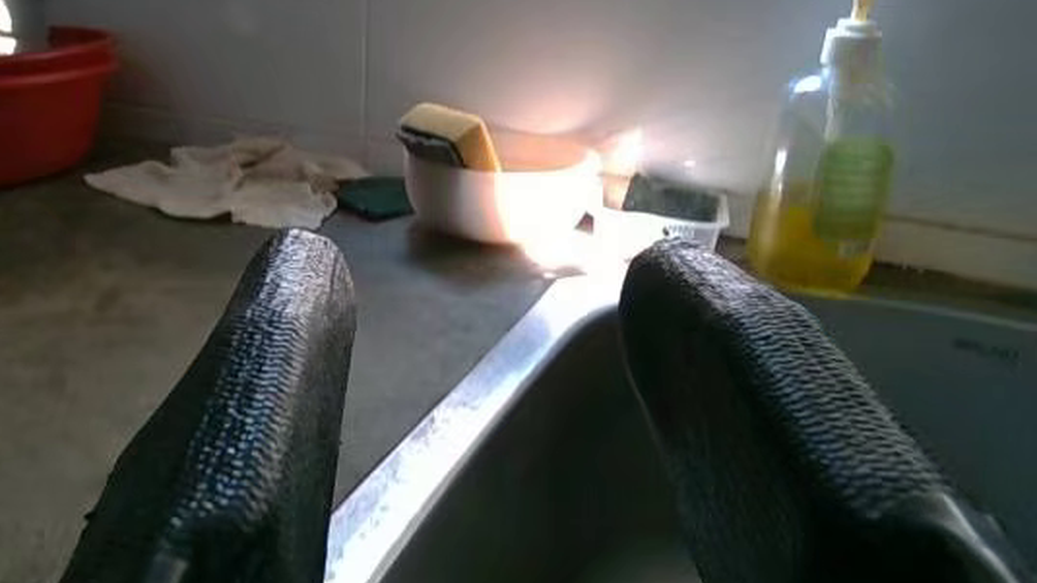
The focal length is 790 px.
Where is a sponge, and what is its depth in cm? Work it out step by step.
Position in the image: (440, 134)
Edges: (445, 163), (459, 110)
Size in the image = sqrt((459 - 445)**2 + (163 - 110)**2) = 55 px
Actual size ~ 3.6 cm
Distance from the camera = focal length * actual size / size in the image = 790 * 3.6 / 55 = 51.7 cm
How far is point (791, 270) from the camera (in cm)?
48.1
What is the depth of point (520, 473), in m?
0.352
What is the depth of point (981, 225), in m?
0.489
